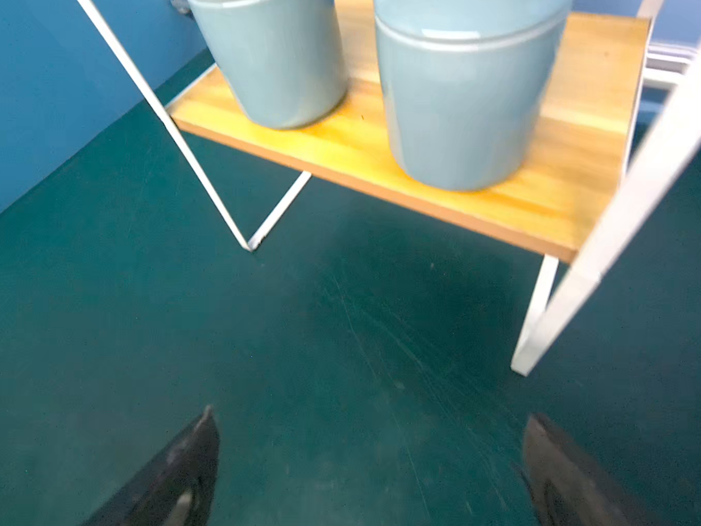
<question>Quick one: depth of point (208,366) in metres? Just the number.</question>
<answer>0.330</answer>
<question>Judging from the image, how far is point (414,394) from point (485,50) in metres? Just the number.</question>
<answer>0.238</answer>
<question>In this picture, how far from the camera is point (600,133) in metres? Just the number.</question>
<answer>0.184</answer>
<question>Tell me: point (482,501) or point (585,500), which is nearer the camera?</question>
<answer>point (585,500)</answer>
